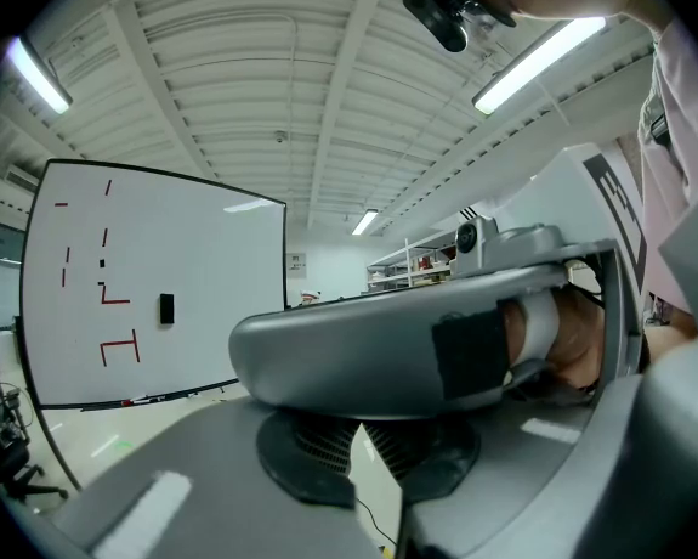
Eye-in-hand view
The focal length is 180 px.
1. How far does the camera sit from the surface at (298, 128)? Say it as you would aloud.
one hundred fifty-seven centimetres
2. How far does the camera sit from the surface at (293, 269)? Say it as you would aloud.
three hundred seventy-six centimetres
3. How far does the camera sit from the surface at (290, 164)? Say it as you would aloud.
two hundred fifteen centimetres
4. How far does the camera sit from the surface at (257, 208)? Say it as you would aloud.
eighty-four centimetres
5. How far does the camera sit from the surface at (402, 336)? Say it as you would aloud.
five centimetres
